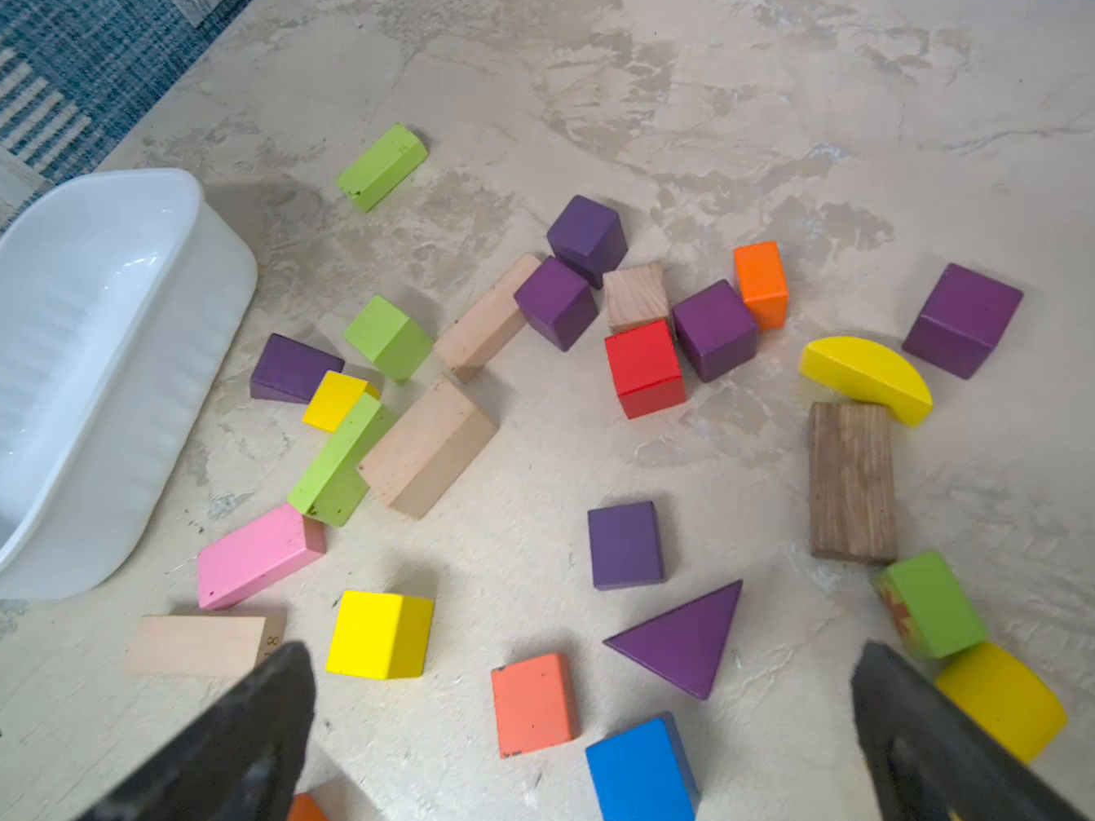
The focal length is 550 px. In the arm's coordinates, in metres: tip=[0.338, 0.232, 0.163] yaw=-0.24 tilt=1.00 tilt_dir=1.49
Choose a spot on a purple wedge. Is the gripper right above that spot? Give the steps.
Purple wedge: at (683, 637)
Spot straight below the gripper: (674, 699)
Offset right in the picture: about 0.008 m
Offset up in the picture: about 0.018 m
Picture right, in the arm's axes = (cos(yaw), sin(yaw)) = (cos(-0.24), sin(-0.24)) = (0.971, -0.238)
Picture up, in the arm's axes = (-sin(yaw), cos(yaw)) = (0.238, 0.971)
Move = offset right * picture right + offset up * picture up = 0.008 * (0.971, -0.238) + 0.018 * (0.238, 0.971) = (0.012, 0.016) m
Goal = tip + move = (0.338, 0.232) + (0.012, 0.016) = (0.350, 0.248) m
Length of the move = sqrt(0.012^2 + 0.016^2) = 0.02000 m
Lined up (within 0.02 m)? 0.02000 >= 0.02, so no
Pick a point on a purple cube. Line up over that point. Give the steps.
Purple cube: at (623, 547)
Spot straight below the gripper: (674, 699)
Offset right in the picture: about -0.016 m
Offset up in the picture: about 0.053 m
Picture right, in the arm's axes = (cos(yaw), sin(yaw)) = (cos(-0.24), sin(-0.24)) = (0.971, -0.238)
Picture up, in the arm's axes = (-sin(yaw), cos(yaw)) = (0.238, 0.971)
Move = offset right * picture right + offset up * picture up = -0.016 * (0.971, -0.238) + 0.053 * (0.238, 0.971) = (-0.003, 0.055) m
Goal = tip + move = (0.338, 0.232) + (-0.003, 0.055) = (0.335, 0.287) m
Length of the move = sqrt((-0.003)^2 + 0.055^2) = 0.055 m
Lined up to begin with (within 0.02 m)? 0.055 >= 0.02, so no
